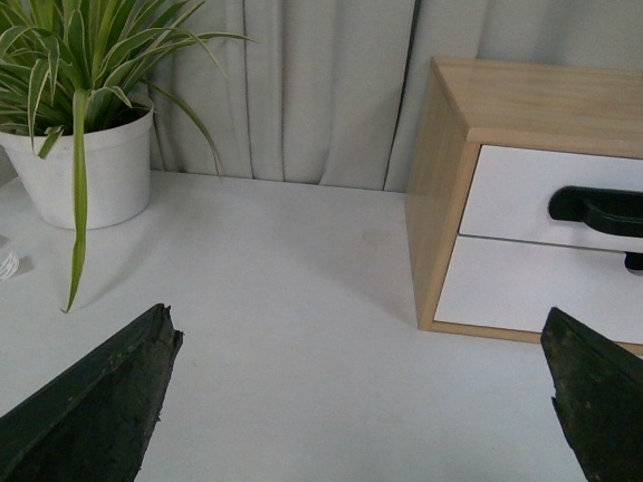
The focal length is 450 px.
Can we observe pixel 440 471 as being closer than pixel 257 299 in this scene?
Yes

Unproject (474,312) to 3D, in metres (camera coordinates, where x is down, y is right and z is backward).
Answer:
(0.069, 0.146, -0.428)

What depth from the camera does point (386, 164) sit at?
667 millimetres

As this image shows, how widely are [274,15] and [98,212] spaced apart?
330mm

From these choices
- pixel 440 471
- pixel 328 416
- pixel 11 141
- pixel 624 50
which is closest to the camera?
pixel 440 471

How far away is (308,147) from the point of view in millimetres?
673

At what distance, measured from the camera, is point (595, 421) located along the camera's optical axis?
0.08 m

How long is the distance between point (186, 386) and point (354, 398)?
14.5 cm

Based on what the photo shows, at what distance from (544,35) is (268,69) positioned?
35.0cm

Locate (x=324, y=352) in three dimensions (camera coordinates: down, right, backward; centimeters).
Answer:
(10.5, 0.3, -42.4)

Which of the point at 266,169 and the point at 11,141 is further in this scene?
the point at 266,169

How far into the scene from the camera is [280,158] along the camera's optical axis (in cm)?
68.8

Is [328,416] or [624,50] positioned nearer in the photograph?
[328,416]

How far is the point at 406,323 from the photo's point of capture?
0.46 meters

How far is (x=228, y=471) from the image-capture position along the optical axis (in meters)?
0.32

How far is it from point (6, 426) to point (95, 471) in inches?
0.66

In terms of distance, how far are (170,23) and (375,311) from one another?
0.43 meters

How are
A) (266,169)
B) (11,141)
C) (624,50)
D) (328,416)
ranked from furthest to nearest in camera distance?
(266,169), (624,50), (11,141), (328,416)

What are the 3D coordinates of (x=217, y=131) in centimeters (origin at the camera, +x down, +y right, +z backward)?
(-16.6, -15.8, -66.8)

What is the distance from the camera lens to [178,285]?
0.49 meters

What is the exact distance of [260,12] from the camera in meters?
0.55

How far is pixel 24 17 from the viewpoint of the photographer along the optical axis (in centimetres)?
45.5

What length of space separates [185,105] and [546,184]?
500mm
